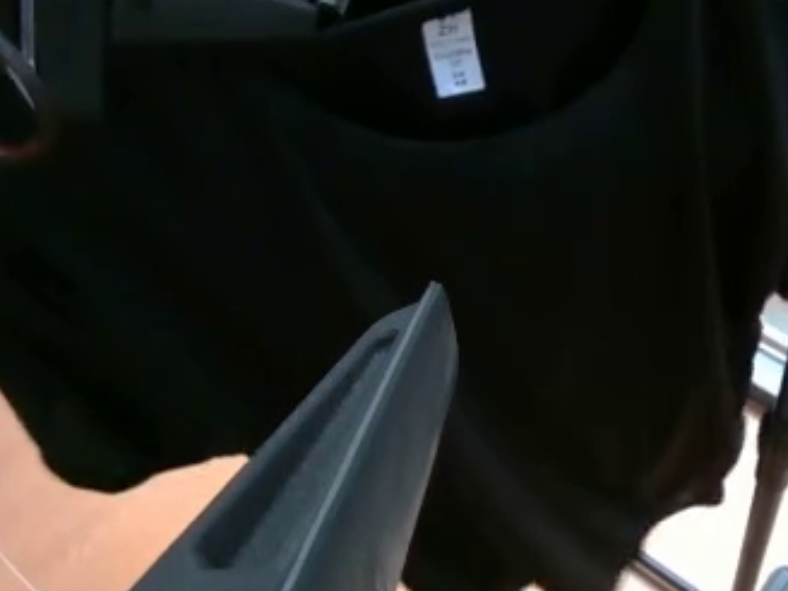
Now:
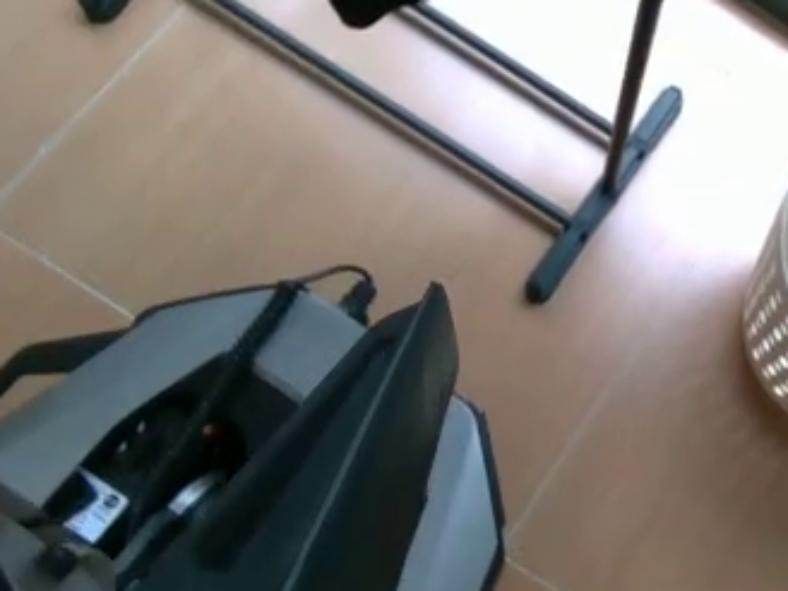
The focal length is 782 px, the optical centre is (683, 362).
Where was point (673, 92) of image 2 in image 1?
[786, 572]
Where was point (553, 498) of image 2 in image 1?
out of view
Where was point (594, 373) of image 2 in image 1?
out of view
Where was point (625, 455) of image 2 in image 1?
out of view
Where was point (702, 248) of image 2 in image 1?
out of view
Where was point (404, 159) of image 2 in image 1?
out of view
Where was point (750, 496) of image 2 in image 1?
out of view
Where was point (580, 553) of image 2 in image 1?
out of view
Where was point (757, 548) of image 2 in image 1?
out of view
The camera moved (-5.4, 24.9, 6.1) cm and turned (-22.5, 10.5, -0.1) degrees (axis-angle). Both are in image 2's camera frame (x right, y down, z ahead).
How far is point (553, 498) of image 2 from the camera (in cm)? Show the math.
Match in image 1: out of view, so can't triangulate
Depth by eye ≈ 109.4 cm
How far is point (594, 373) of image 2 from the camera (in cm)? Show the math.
Match in image 1: out of view, so can't triangulate
Depth by eye ≈ 113.2 cm
